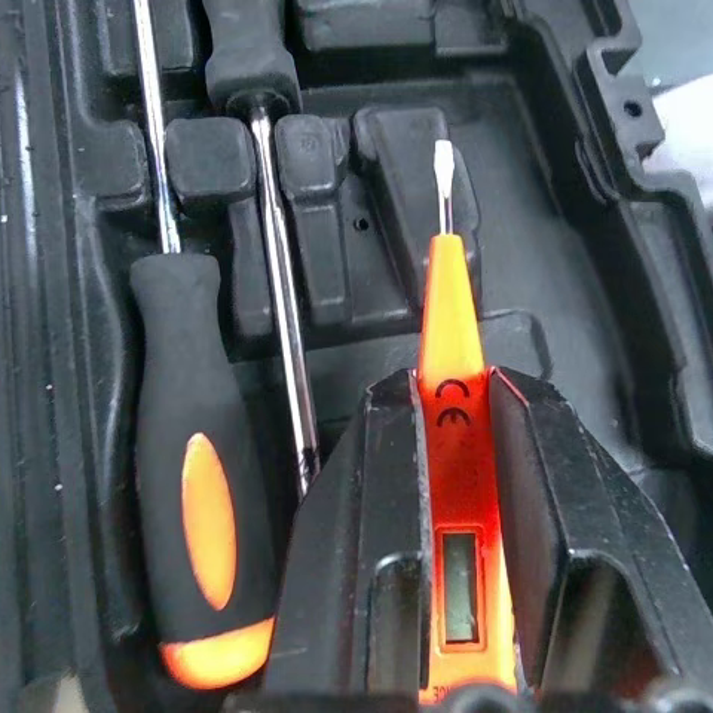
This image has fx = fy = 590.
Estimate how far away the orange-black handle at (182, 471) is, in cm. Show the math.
Physical size ≈ 2.2 cm
Edges: (136, 477), (257, 463)
Size in the image = √((257 − 136)² + (477 − 463)²) = 122 px
Depth = focal length × physical size / size in the image = 590 × 2.2 / 122 = 10.6 cm
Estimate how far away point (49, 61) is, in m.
0.124
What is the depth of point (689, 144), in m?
0.309
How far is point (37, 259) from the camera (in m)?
0.112
